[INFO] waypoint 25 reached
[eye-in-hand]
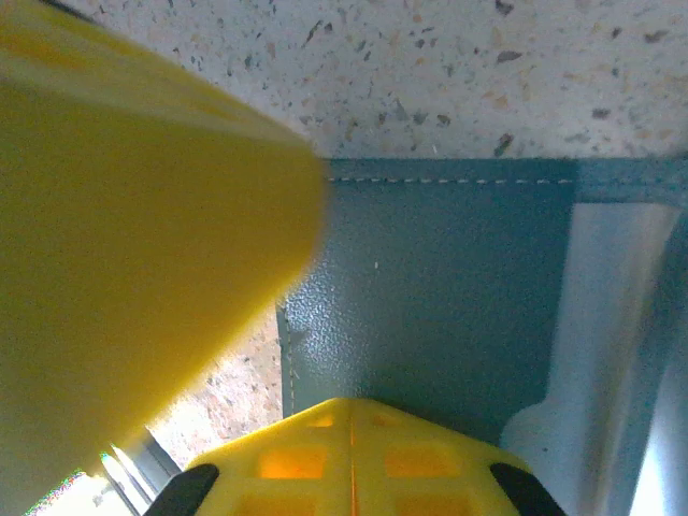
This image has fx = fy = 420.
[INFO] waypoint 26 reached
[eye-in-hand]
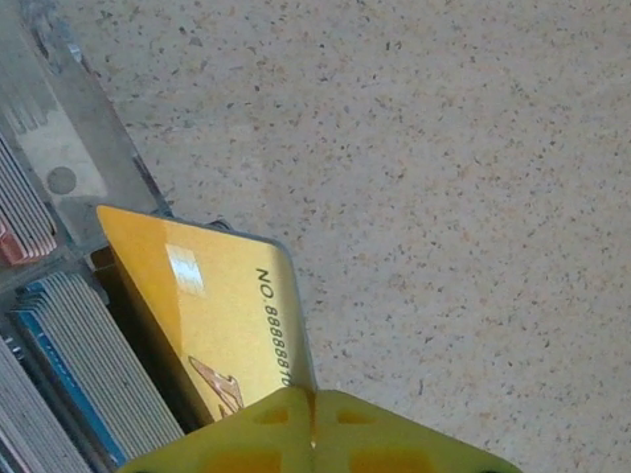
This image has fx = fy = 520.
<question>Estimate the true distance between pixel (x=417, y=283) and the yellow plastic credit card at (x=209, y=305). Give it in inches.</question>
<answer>6.8</answer>
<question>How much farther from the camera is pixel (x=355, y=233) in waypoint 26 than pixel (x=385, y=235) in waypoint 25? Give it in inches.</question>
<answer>6.2</answer>
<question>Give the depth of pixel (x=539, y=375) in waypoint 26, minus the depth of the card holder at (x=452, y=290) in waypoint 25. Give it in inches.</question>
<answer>8.3</answer>
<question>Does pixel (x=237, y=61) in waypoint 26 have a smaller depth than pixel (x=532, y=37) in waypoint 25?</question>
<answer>No</answer>
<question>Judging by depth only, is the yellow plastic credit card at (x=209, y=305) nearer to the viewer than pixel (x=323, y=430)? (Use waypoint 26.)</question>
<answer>No</answer>
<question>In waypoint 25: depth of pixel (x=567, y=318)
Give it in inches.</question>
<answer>2.9</answer>
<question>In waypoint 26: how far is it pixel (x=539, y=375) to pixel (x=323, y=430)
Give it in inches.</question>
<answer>10.2</answer>
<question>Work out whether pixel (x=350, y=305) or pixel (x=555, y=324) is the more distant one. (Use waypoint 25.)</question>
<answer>pixel (x=350, y=305)</answer>
